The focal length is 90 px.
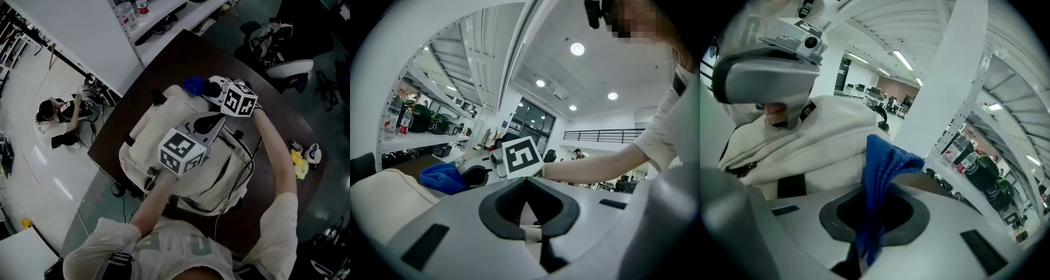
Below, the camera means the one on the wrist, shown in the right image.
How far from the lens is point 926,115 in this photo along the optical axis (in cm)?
38.5

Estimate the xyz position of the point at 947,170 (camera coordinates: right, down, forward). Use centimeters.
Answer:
(47.8, 20.4, 44.3)

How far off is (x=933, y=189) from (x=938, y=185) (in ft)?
0.142

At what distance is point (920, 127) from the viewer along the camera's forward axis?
42.1cm

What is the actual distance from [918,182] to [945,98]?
396mm

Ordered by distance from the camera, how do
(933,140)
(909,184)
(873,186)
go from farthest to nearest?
(933,140)
(909,184)
(873,186)

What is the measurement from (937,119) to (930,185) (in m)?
0.306

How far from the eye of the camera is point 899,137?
20.20 inches

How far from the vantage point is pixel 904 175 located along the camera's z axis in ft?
0.956

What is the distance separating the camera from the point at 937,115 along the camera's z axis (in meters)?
0.349

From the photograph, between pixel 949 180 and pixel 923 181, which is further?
pixel 949 180

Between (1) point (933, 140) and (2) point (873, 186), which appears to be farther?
(1) point (933, 140)

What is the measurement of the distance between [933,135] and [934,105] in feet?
0.515

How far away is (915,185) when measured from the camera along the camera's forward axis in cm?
26.5

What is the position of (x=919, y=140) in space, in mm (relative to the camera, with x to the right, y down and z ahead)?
(244, 0, 441)

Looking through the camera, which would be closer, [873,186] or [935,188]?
[873,186]

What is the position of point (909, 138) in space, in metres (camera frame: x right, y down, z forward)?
(0.203, -0.007, 0.474)

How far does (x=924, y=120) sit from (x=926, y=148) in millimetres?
154

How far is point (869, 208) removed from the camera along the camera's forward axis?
0.080 meters

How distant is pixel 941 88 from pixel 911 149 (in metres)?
0.360

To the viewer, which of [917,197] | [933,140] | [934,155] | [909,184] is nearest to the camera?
[917,197]

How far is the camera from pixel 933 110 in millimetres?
356

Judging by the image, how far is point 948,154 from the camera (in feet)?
1.443
